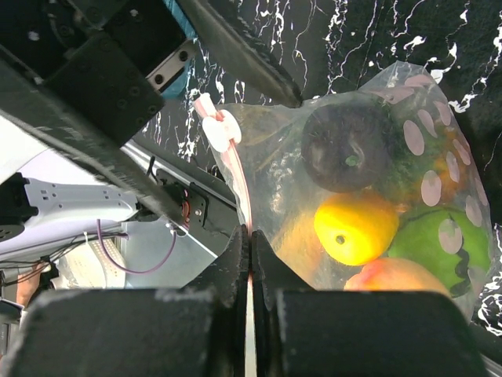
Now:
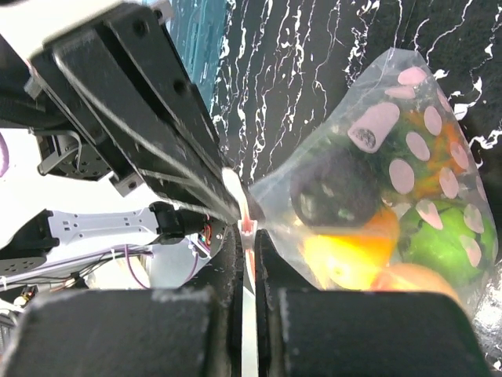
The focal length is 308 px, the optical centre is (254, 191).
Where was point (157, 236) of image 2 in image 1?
[135, 211]
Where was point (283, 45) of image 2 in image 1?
[262, 13]
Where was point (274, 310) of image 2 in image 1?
on the gripper
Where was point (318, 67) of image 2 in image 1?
[298, 36]
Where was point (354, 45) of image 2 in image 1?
[335, 13]
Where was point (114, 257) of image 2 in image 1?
[86, 239]
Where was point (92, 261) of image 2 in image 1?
[64, 244]
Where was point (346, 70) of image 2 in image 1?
[326, 38]
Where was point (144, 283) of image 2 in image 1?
[120, 266]
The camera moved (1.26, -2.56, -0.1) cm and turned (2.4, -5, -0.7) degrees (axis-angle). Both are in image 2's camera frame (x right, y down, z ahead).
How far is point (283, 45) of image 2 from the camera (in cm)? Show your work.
Same point in image 1: (262, 13)
Lens distortion: small
Corrected for the turn = (262, 13) rotated by (-2.4, 5, 0.7) degrees = (291, 29)
Parallax in y = 29 - 45 = -16 px
Pixels from centre = 29 - 191 = -162 px
Depth = (focal length × move down - pixels from centre × move ahead) / parallax = (308 × (-2.56) - (-162) × (-0.1)) / (-16) = (-788.48 - 16.2) / (-16) = -804.68 / (-16) = 50.3 cm
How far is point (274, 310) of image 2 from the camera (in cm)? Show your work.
Same point in image 1: it moves with the camera, so can't triangulate
Estimated depth ≈ 4.2 cm
